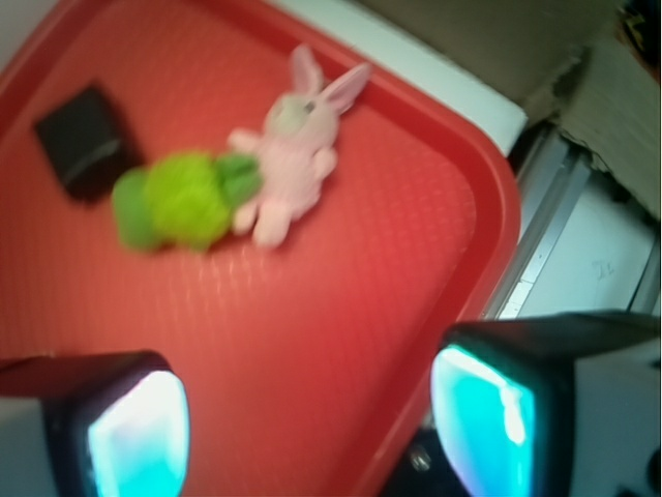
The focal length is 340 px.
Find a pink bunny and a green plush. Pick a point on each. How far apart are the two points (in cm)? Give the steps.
Pink bunny: pixel (295, 145), depth ≈ 15.5 cm
Green plush: pixel (181, 202), depth ≈ 14.3 cm
Offset in the image plane ≈ 5.5 cm
Depth offset = 15.5 − 14.3 = 1.2 cm
Distance = √(offset in the image plane² + depth offset²) = √(5.5² + 1.2²) = 5.6 cm
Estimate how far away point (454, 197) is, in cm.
18.9
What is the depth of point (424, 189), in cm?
18.9
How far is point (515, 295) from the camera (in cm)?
17.4
